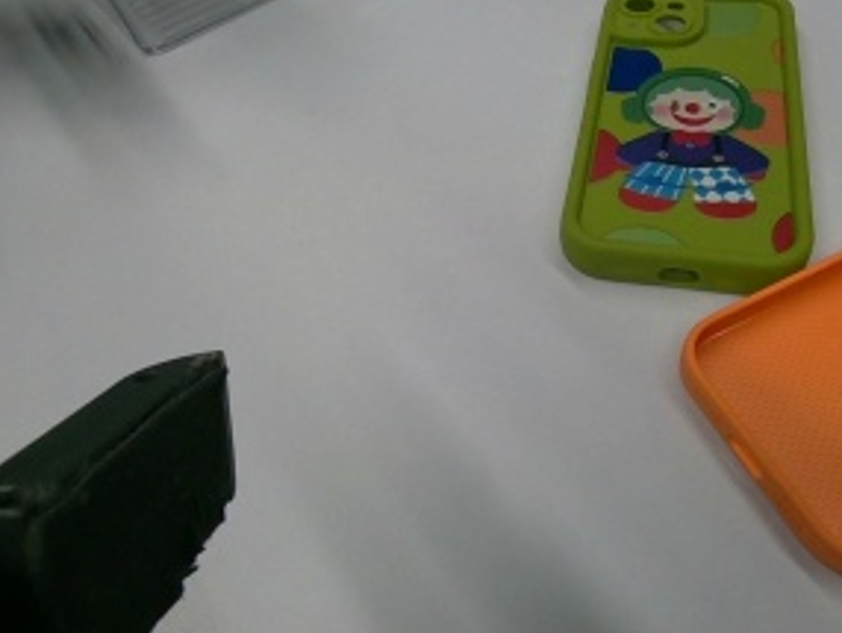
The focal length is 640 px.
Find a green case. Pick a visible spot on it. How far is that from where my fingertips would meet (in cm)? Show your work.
Where the fingertips would meet: pixel (530, 361), depth: about 11.2 cm
Green case: pixel (684, 213), depth: about 19.9 cm
Ahead = object depth - fingertip depth = 19.9 - 11.2 = 8.7 cm
Right of the fingertips: about 5.5 cm
Down from the fingertips: about -4.1 cm
Total distance = sqrt(ahead^2 + right^2 + down^2) = sqrt(8.7^2 + 5.5^2 + (-4.1)^2) = 11.1 cm
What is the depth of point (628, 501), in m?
0.161
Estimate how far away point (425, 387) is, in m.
0.187
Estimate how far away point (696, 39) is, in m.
0.249
